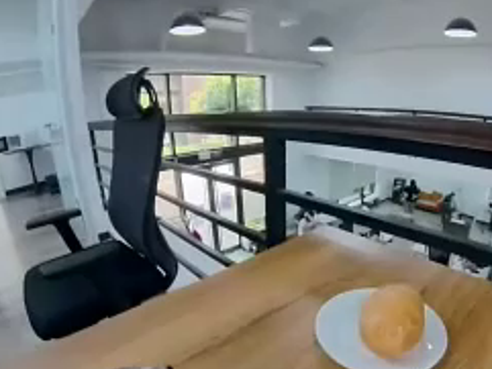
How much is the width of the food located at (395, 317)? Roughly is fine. 67 millimetres
